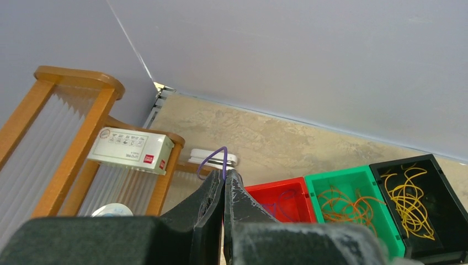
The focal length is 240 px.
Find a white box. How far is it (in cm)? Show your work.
Location: (127, 148)
Opposite edges: (127, 168), (134, 131)
Size in pixels = sqrt((134 - 127)^2 + (168 - 131)^2) = 38 px
Actual size ≈ 5.7 cm
Depth = focal length * actual size / size in pixels = 240 * 5.7 / 38 = 36.0 cm
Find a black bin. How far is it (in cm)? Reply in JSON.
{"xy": [444, 250], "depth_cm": 40.7}
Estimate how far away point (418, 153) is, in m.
0.52
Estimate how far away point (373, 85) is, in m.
0.41
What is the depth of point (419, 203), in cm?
45.1
